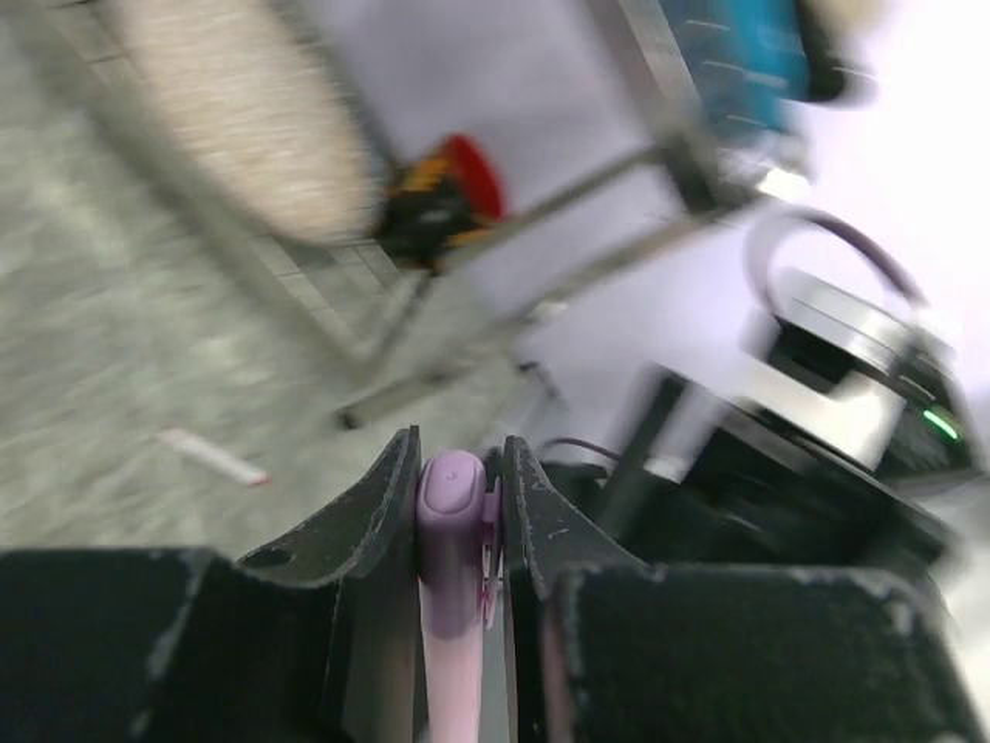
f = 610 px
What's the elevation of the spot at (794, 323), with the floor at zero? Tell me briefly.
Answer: Its height is 15.5 inches.
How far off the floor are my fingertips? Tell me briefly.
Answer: The drop is 12.9 inches.
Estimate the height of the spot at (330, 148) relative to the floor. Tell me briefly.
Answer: It's 1.5 inches up.
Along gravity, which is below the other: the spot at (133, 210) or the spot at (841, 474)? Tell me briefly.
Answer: It's the spot at (133, 210).
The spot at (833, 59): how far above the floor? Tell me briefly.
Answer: Its height is 17.4 inches.
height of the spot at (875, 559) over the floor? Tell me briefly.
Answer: It's 15.5 inches up.
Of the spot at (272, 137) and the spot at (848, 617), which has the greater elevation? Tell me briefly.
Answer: The spot at (848, 617) is higher.
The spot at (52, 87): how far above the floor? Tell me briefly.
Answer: Its height is 0.0 inches.
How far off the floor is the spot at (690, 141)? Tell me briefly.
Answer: It's 14.3 inches up.
